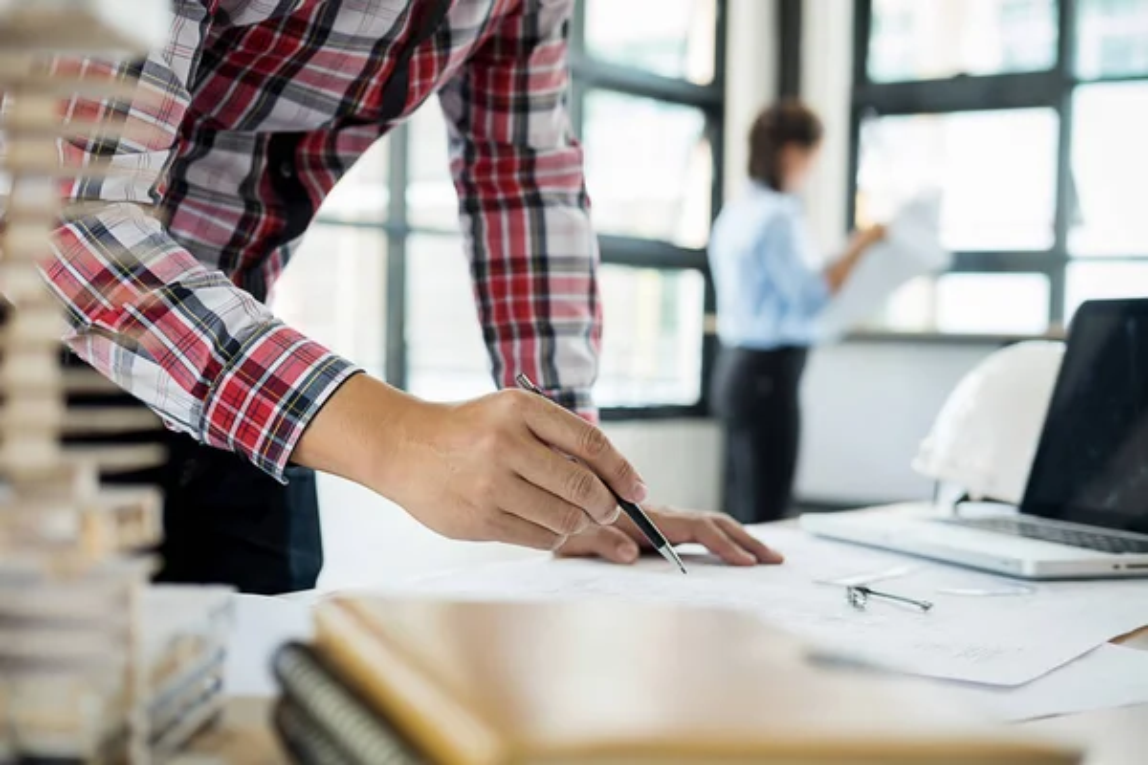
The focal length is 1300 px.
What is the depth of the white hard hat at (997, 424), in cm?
165.5
